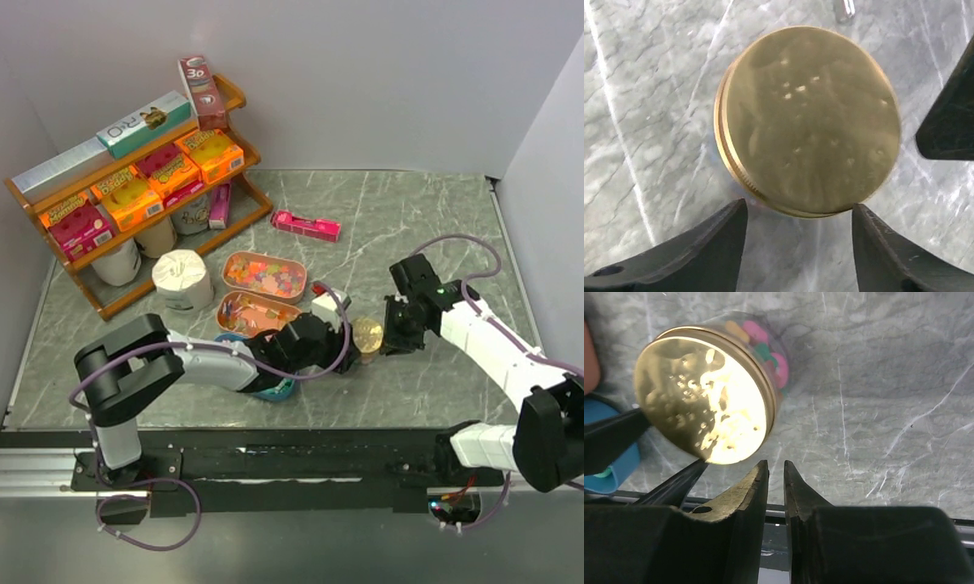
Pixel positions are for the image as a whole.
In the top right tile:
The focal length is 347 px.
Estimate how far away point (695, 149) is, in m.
0.190
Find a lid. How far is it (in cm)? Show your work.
Pixel: (808, 119)
Edge pixels: (742, 53), (872, 193)
Size in the image = sqrt((872 - 742)^2 + (193 - 53)^2) = 191 px
Real size ≈ 7.9 cm
Depth = focal length * real size / size in the image = 347 * 7.9 / 191 = 14.4 cm
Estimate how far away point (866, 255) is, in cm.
10.8
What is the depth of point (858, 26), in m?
0.249
